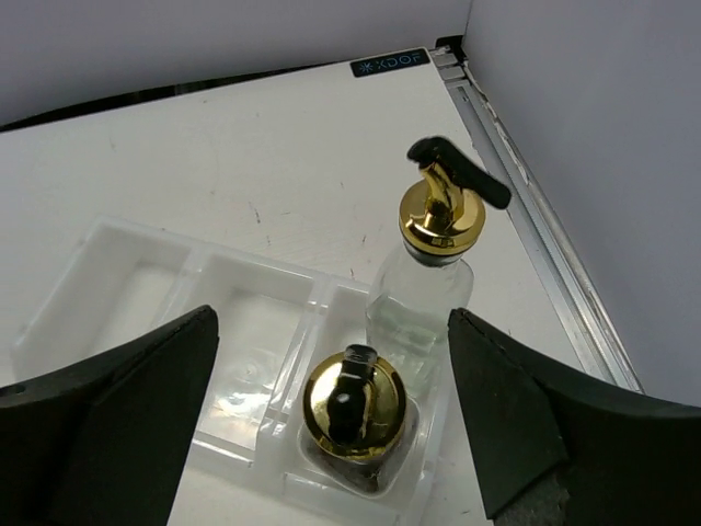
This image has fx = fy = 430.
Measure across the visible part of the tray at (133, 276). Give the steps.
True size ≈ 19.7 cm
Opposite edges: (203, 468), (278, 262)
Apparent size = sqrt((278 - 203)^2 + (468 - 262)^2) = 219 px
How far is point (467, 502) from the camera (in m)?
0.36
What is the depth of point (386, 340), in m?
0.26
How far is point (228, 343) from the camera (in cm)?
43.2
